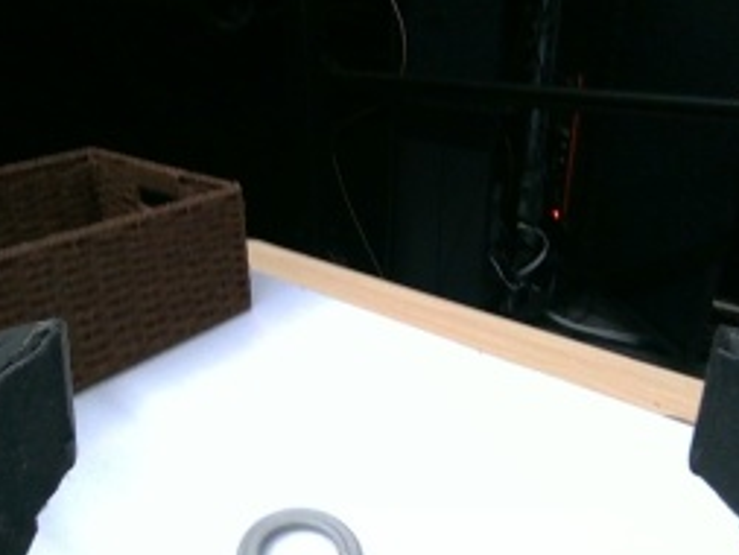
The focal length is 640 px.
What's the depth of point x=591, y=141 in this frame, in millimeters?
1761mm.
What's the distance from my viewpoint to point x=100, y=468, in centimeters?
39.8cm.
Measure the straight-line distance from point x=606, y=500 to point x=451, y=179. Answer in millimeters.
1249mm.
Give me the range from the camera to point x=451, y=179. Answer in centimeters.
156.8cm.
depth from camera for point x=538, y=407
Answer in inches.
18.0in.
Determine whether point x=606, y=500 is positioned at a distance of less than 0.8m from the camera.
Yep.
